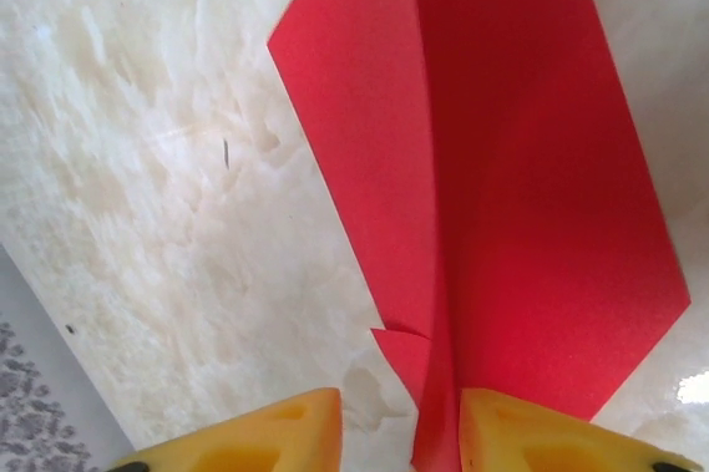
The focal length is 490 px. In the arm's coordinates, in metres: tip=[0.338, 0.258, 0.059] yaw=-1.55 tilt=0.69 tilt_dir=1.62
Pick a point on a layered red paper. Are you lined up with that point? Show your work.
Layered red paper: pixel (441, 51)
Where the gripper would land if lowered vertically: (512, 304)
Error right in the image ~ -0.025 m
Error up in the image ~ 0.059 m
Image right, in the arm's axes = (cos(yaw), sin(yaw)) = (cos(-1.55), sin(-1.55)) = (0.021, -1.000)
Image up, in the arm's axes = (-sin(yaw), cos(yaw)) = (1.000, 0.021)
Move = error right * image right + error up * image up = -0.025 * (0.021, -1.000) + 0.059 * (1.000, 0.021) = (0.058, 0.026) m
New position = tip + move = (0.338, 0.258) + (0.058, 0.026) = (0.396, 0.284) m
Distance to move = sqrt(0.058**2 + 0.026**2) = 0.064 m
Lined up (within 0.02 m)? 0.064 >= 0.02, so no
